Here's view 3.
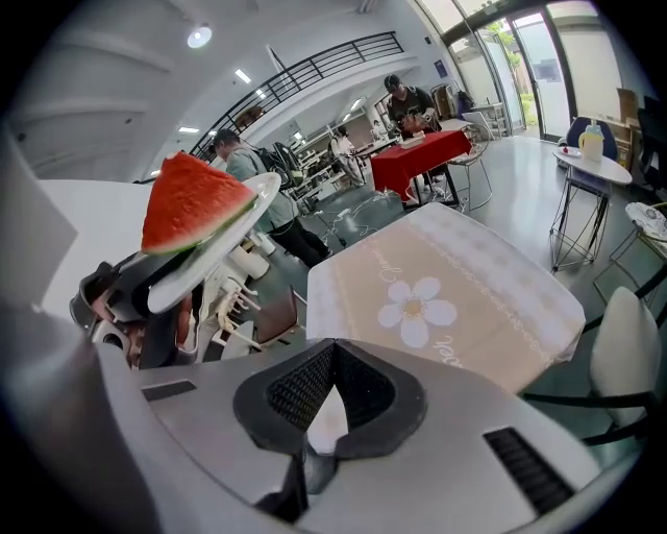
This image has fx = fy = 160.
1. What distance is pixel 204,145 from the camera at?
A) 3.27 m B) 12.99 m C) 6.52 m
A
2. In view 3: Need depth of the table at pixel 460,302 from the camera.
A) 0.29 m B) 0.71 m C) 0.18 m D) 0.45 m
A
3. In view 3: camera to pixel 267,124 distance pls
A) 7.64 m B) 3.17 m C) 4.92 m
B
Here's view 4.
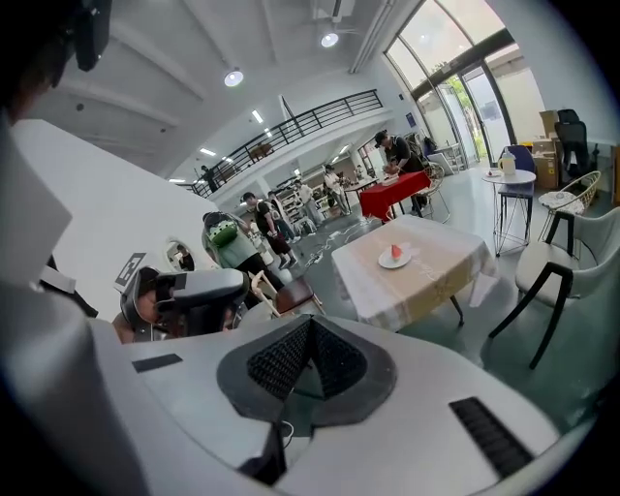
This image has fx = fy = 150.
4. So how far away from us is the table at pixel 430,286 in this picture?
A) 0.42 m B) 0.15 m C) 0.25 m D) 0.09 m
A
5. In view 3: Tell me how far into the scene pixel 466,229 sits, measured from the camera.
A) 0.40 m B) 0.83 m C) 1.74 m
A
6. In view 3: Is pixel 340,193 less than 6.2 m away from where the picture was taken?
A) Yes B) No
A
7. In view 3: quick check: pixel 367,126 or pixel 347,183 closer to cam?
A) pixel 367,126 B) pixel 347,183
B
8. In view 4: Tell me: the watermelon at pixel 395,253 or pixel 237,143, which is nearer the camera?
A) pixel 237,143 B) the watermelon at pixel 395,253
B
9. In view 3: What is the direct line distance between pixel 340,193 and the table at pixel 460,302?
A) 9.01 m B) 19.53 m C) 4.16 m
C
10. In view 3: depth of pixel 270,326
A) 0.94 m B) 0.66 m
A
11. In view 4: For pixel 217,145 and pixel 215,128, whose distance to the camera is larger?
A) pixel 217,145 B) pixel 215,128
A
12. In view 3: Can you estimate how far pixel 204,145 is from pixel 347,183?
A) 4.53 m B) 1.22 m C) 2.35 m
A
